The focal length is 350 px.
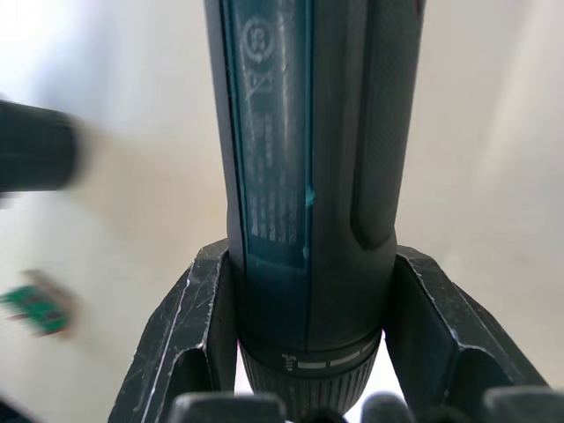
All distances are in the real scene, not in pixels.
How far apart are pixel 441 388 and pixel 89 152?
7.52 inches

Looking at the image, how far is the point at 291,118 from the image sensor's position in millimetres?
55

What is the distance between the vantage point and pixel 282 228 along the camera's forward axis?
6.1 cm

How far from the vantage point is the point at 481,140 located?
108 mm

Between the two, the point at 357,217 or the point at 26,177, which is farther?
the point at 26,177

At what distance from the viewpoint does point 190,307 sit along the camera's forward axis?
0.205 feet

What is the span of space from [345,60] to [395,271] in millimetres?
47

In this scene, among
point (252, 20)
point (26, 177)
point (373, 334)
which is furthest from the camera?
point (26, 177)

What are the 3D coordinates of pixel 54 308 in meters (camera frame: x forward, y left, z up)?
(0.206, 0.139, -0.061)

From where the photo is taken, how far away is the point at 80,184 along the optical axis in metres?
0.190

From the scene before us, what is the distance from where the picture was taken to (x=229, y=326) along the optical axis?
0.232ft

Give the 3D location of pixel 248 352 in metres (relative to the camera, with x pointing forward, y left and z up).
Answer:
(0.080, 0.009, -0.033)

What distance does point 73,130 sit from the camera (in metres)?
0.191

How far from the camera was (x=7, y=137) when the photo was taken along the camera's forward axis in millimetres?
164

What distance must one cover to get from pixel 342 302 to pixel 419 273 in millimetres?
17

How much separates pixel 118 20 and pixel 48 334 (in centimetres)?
18.4

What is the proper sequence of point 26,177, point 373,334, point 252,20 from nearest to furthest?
1. point 252,20
2. point 373,334
3. point 26,177

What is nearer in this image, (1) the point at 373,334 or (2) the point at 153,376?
(2) the point at 153,376

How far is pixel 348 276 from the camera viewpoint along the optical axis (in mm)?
65

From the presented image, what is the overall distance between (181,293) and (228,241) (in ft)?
0.044

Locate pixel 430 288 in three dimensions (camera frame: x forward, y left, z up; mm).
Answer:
(67, -28, -16)

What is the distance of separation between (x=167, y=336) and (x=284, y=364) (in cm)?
2.7
